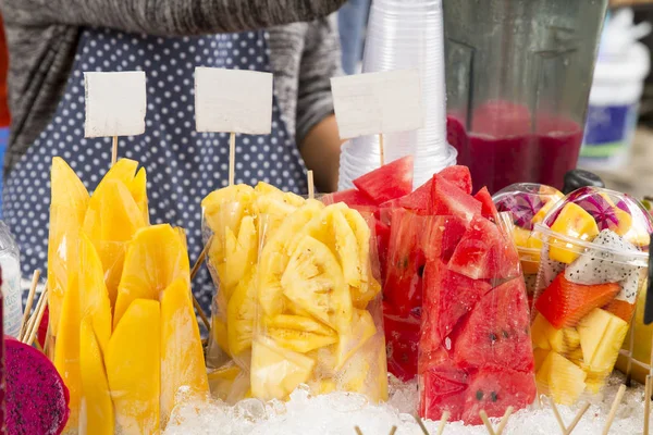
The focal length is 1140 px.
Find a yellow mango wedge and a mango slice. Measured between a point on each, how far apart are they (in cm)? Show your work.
Yellow mango wedge: at (63, 233), depth ≈ 94.8 cm
Mango slice: at (180, 348), depth ≈ 91.9 cm
Gap in the image plane ≈ 13.7 cm
Depth gap = 94.8 - 91.9 = 2.9 cm
Distance = √(gap in the image plane² + depth gap²) = √(13.7² + 2.9²) = 14.0 cm
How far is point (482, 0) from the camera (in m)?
1.201
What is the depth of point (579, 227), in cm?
95.0
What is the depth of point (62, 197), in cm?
94.7
